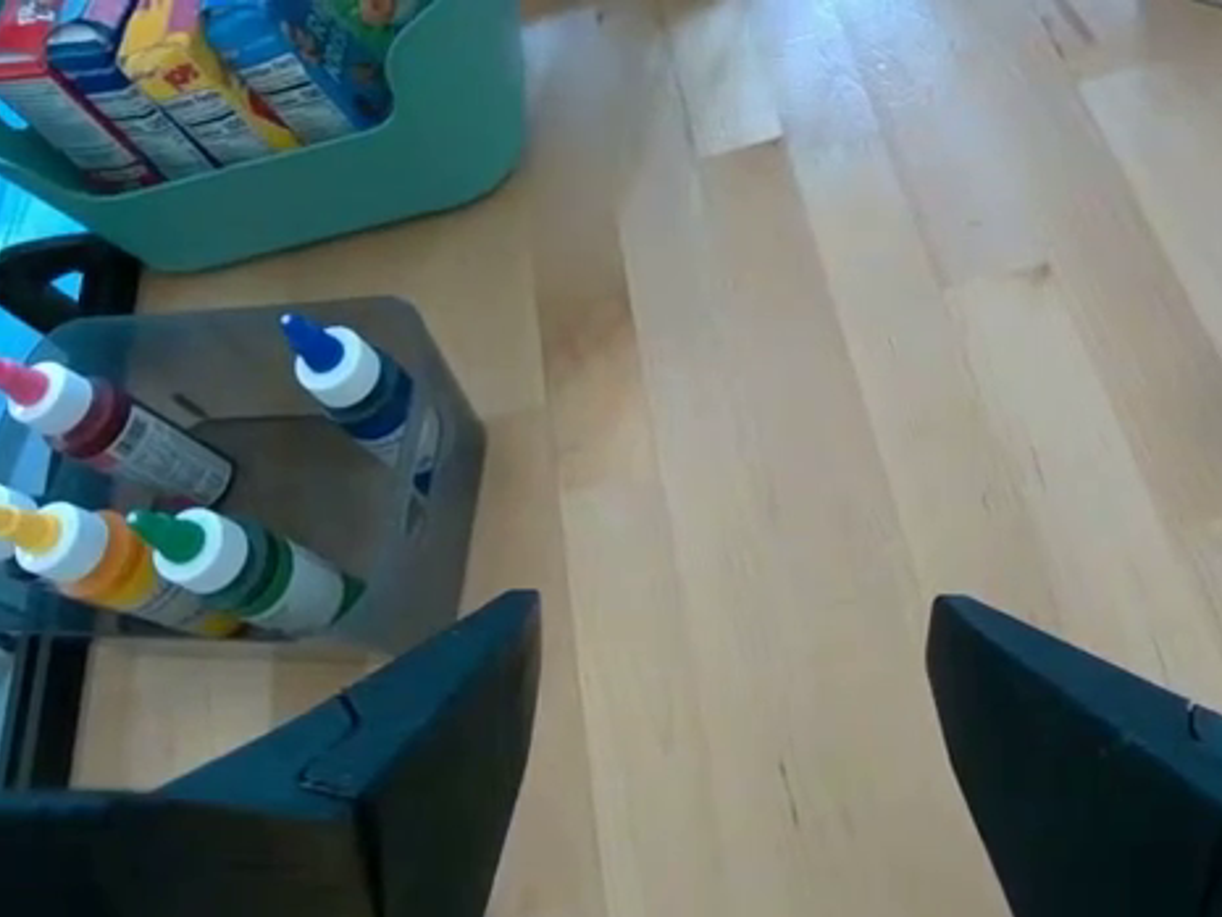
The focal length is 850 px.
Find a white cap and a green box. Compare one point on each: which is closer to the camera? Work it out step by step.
White cap: at (64, 563), depth ≈ 30.7 cm
Green box: at (411, 169), depth ≈ 43.1 cm
Depths: 30.7 < 43.1
Closer: white cap
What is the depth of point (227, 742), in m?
0.369
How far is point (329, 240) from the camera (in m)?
0.480
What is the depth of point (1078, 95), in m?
0.411
